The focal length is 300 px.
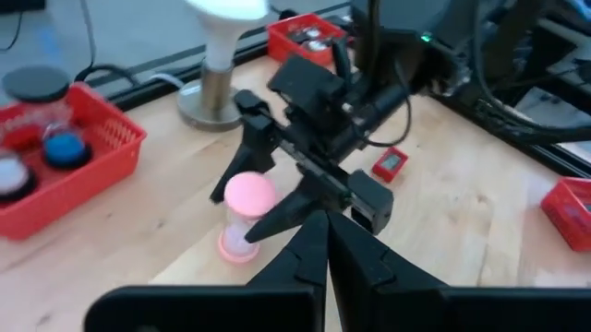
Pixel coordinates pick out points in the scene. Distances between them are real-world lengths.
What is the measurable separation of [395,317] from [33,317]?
306 millimetres

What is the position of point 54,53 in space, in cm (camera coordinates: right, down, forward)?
(-136.4, -65.1, 165.4)

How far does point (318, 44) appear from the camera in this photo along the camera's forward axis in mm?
591

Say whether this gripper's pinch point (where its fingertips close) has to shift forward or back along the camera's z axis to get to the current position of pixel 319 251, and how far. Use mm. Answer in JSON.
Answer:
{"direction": "back", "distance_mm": 36}

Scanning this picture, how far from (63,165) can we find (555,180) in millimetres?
788

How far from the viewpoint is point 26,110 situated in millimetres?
298

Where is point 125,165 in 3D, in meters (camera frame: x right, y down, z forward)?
(-0.185, -0.004, 0.318)

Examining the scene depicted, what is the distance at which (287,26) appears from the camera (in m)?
0.59

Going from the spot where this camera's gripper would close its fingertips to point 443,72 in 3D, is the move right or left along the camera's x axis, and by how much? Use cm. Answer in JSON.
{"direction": "right", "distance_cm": 11.6}

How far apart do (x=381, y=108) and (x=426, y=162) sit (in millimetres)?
284

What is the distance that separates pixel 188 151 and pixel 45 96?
155 millimetres

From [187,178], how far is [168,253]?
9.5 centimetres

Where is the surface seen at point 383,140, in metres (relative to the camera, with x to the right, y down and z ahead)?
(0.145, -0.049, 0.506)

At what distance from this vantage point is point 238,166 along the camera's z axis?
0.26 meters

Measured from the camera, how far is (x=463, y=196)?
1.536 feet

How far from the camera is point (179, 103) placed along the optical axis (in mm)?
409

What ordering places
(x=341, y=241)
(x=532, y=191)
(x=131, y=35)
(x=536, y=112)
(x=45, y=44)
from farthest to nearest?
(x=131, y=35), (x=45, y=44), (x=536, y=112), (x=532, y=191), (x=341, y=241)

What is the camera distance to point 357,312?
0.228 feet

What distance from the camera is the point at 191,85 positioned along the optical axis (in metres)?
0.44

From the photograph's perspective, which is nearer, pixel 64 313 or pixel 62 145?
pixel 64 313

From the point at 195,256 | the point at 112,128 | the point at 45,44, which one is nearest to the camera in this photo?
the point at 195,256

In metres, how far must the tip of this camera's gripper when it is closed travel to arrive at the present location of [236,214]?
0.14

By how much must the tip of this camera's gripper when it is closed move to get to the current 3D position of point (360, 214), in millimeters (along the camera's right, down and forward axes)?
(39, 16, 125)

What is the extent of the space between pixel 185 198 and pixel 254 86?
253 millimetres

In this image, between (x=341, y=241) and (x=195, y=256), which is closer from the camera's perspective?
(x=341, y=241)

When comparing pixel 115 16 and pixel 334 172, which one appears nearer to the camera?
pixel 334 172

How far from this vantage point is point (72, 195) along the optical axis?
0.924ft
